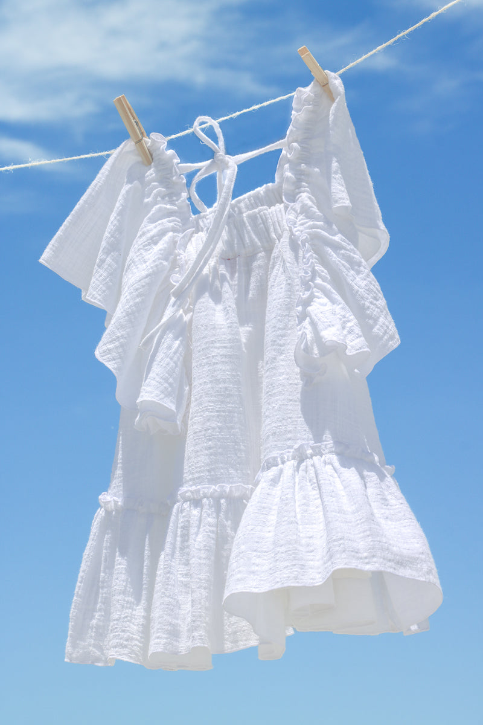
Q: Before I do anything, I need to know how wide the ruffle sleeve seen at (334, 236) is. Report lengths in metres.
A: 0.10 m.
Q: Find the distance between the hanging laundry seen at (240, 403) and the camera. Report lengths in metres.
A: 1.26 m.
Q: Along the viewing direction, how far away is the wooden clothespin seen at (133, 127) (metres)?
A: 1.36 m.
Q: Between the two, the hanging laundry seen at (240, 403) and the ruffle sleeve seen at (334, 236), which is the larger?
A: The hanging laundry.
